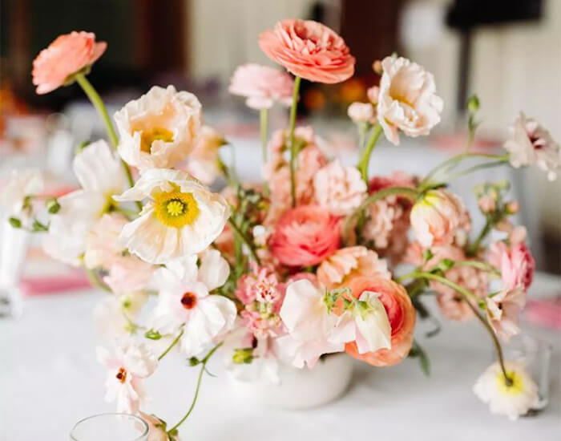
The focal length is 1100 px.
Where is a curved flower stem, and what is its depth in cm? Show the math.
Position in the image: (106, 120)
Opposite edges: (82, 72), (141, 208)
Span in the image = √((141 - 82)² + (208 - 72)²) = 148 px
Real span ≈ 16.7 cm
Distance from the camera = focal length · real span / span in the image = 1100 · 16.7 / 148 = 124.1 cm
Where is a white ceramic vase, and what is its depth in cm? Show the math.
Position in the image: (300, 385)
Opposite edges: (237, 394), (351, 374)
Span in the image = √((351 - 237)² + (394 - 374)²) = 116 px
Real span ≈ 13.4 cm
Distance from the camera = focal length · real span / span in the image = 1100 · 13.4 / 116 = 127.1 cm
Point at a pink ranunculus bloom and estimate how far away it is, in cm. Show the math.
Position in the image: (308, 50)
Opposite edges: (262, 33), (353, 69)
Span in the image = √((353 - 262)² + (69 - 33)²) = 98 px
Real span ≈ 9.8 cm
Distance from the camera = focal length · real span / span in the image = 1100 · 9.8 / 98 = 110.0 cm
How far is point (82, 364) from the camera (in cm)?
142.3
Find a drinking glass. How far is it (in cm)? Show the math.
Position in the image: (533, 363)
Opposite edges: (522, 334), (546, 405)
Span in the image = √((546 - 522)² + (405 - 334)²) = 75 px
Real span ≈ 9.0 cm
Distance from the camera = focal length · real span / span in the image = 1100 · 9.0 / 75 = 132.0 cm
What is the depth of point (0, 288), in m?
1.67
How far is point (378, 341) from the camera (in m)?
1.03
